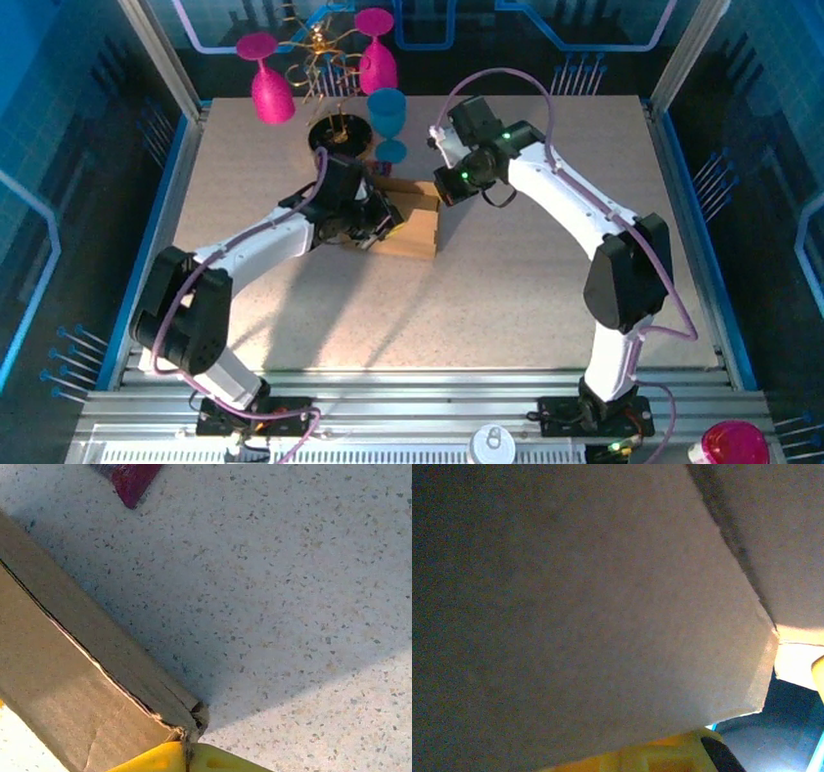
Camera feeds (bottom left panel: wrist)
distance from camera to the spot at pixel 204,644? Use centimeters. That's 25.4 centimeters.
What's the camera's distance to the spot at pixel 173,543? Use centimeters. Around 25.9 centimeters.
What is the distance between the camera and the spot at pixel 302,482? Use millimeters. Its depth is about 248 millimeters.
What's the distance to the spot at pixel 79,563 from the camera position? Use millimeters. Maybe 269 millimeters.
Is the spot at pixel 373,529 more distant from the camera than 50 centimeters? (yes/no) no
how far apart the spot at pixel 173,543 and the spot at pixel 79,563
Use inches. Close to 2.8 inches.
